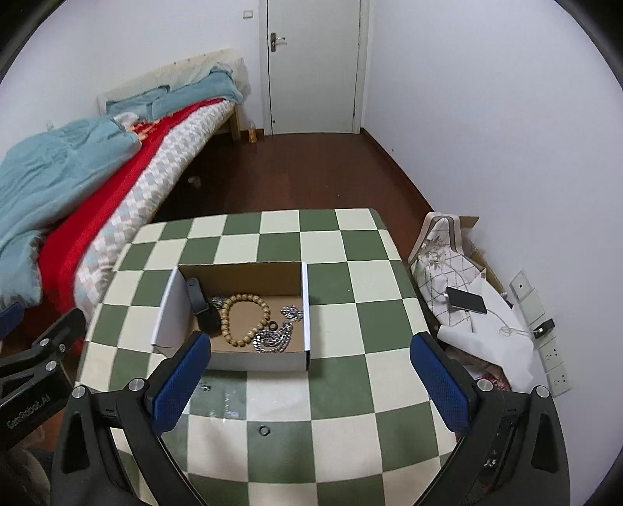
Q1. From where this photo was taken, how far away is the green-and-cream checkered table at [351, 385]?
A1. 259 mm

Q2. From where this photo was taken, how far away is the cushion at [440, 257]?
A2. 721 mm

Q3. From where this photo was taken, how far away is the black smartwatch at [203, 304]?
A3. 278 mm

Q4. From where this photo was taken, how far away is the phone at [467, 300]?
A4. 606 mm

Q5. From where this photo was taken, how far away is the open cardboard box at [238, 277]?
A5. 311 mm

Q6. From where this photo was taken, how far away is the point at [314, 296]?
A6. 346 mm

